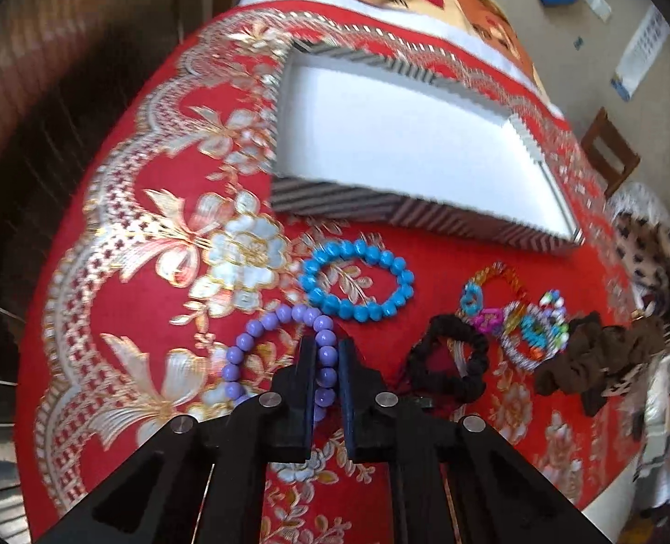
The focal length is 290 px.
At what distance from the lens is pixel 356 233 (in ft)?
0.635

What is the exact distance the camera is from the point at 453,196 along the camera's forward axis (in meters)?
0.237

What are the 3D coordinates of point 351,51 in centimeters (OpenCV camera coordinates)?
(2.1, -25.4, 25.6)

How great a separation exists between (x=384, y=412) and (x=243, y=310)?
0.107 m

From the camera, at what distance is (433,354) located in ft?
0.567

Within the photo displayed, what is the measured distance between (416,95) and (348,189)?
24.4cm

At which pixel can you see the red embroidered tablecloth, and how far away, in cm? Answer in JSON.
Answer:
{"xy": [153, 234], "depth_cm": 15.7}

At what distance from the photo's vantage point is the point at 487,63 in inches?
14.52

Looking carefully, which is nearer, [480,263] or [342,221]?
[342,221]

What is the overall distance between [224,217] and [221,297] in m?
0.055

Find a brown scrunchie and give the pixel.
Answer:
(593,359)

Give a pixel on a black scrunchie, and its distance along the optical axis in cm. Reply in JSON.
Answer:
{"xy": [449, 359], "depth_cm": 17.5}

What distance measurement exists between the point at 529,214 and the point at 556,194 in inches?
2.31

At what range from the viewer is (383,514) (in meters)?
0.124

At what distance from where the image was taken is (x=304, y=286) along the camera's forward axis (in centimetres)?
16.3

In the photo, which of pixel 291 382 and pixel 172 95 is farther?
pixel 172 95

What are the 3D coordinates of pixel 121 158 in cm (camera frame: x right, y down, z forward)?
(-17.3, -9.4, 17.1)

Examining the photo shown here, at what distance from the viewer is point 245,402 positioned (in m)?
0.077

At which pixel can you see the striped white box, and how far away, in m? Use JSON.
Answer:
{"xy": [403, 146], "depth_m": 0.245}

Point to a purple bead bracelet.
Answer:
[278,350]

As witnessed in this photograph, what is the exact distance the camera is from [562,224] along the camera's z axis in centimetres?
25.9

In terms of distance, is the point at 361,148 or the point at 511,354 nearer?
the point at 511,354

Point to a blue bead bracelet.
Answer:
[357, 280]
